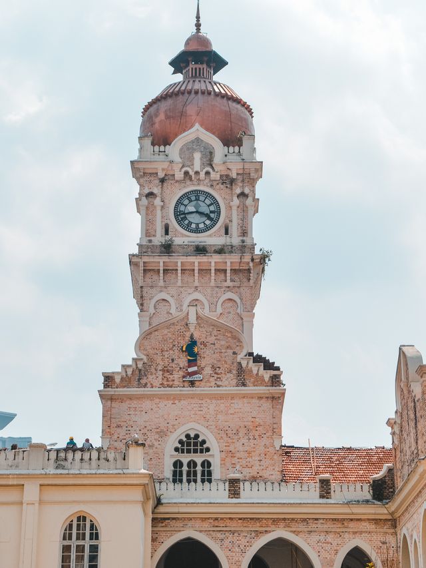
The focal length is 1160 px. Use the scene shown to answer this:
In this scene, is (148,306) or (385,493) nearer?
(385,493)

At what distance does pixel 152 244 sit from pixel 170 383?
33.3 ft

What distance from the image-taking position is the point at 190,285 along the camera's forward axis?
5153 cm

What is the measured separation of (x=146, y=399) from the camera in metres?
43.2

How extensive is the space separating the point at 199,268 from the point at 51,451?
669 inches

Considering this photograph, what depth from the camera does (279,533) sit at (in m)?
39.8

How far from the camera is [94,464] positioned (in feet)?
118

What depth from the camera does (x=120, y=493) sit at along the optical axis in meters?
35.4

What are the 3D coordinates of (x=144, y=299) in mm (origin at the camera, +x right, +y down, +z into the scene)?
(-3032, 680, 51406)

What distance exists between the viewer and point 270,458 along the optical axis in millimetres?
42406

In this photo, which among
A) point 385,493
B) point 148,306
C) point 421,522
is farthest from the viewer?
point 148,306

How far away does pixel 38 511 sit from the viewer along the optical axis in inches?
1384

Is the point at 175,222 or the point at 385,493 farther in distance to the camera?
the point at 175,222

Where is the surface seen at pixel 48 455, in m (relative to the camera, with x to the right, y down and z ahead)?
(-5.12, 5.35, 36.06)

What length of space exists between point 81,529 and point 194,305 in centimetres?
1266

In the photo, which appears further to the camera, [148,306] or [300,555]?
[148,306]

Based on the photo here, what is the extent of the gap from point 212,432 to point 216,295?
394 inches

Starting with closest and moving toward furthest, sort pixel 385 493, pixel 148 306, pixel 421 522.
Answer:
pixel 421 522
pixel 385 493
pixel 148 306

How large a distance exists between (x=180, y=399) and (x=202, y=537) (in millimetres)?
5630

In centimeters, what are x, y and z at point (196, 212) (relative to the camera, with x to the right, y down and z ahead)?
(-77, -328, 5272)

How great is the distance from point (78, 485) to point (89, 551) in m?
2.02

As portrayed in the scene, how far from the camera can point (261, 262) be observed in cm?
5178

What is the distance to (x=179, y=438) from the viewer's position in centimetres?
4272
